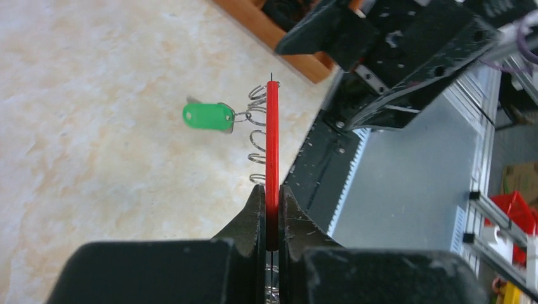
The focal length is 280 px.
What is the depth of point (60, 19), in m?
0.355
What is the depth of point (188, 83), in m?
0.423
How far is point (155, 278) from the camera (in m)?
0.031
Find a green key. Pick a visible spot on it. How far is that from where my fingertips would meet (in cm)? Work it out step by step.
Where the fingertips would meet: pixel (273, 187), depth ≈ 14.9 cm
Green key: pixel (208, 116), depth ≈ 41.5 cm
Ahead = object depth - fingertip depth = 41.5 - 14.9 = 26.6 cm
Right of the fingertips ≈ -9.8 cm
Down from the fingertips ≈ -7.3 cm
Total distance = sqrt(ahead^2 + right^2 + down^2) = sqrt(26.6^2 + (-9.8)^2 + (-7.3)^2) = 29.3 cm
